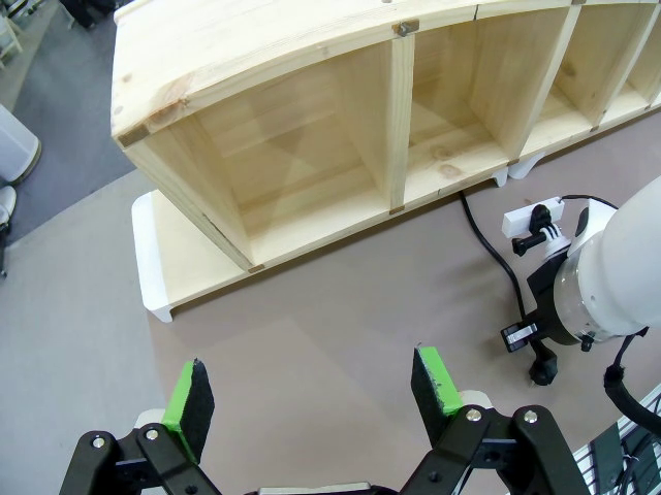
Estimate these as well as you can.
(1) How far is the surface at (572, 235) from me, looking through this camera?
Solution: 18.7 inches
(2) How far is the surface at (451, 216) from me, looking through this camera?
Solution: 20.6 inches
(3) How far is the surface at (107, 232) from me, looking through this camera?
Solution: 63.6 inches
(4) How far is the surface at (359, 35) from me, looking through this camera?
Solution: 8.8 inches
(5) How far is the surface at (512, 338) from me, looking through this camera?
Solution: 13.4 inches
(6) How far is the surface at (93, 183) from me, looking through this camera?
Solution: 70.1 inches
